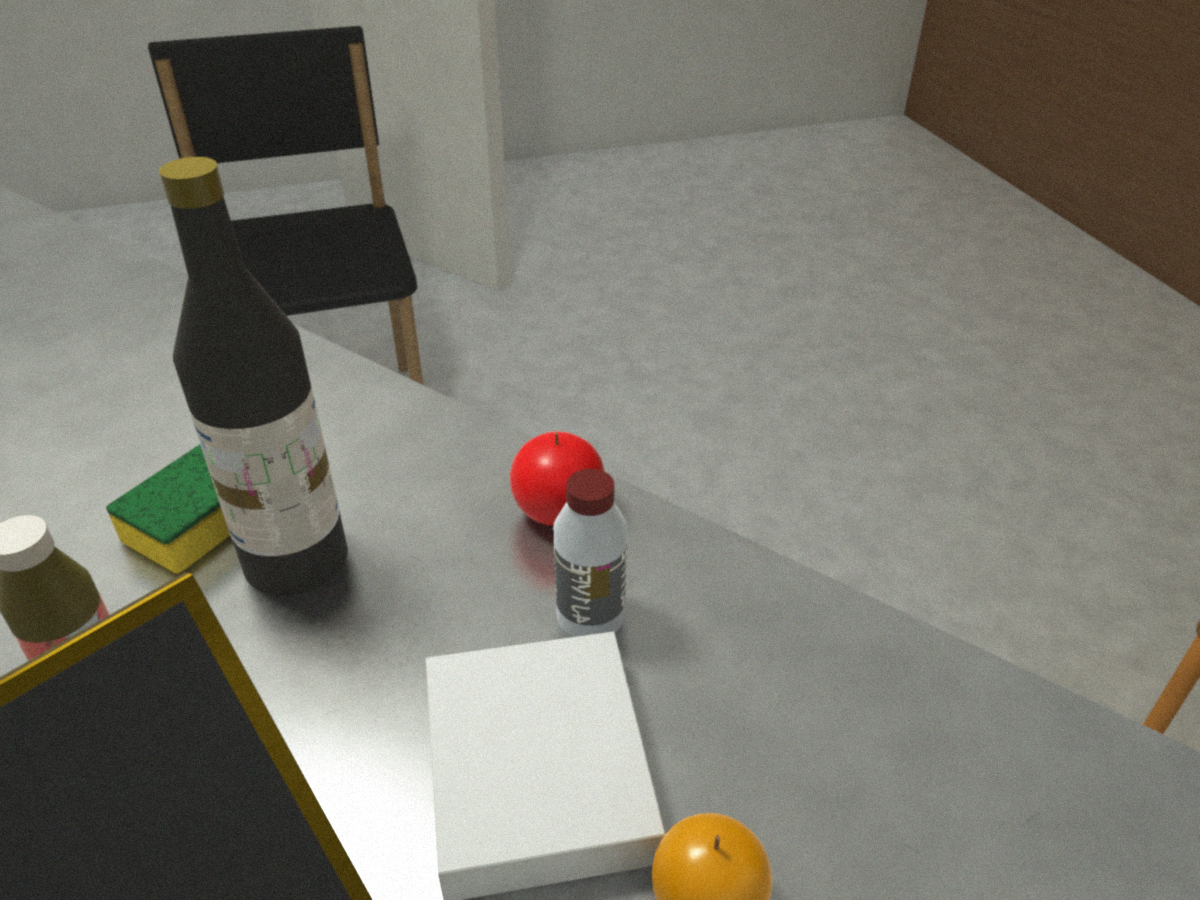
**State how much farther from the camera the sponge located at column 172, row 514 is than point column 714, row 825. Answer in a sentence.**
It's 20.5 cm deeper.

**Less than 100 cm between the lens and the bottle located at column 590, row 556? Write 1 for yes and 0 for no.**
1

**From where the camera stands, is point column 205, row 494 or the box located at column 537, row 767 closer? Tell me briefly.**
The box located at column 537, row 767.

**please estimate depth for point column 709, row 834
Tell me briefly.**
Depth: 48.4 cm.

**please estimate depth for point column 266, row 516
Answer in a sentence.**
Its depth is about 63.4 cm.

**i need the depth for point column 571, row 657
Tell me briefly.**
Estimated at 60.1 cm.

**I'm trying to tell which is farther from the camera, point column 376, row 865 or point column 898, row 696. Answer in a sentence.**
Point column 898, row 696 is further away.

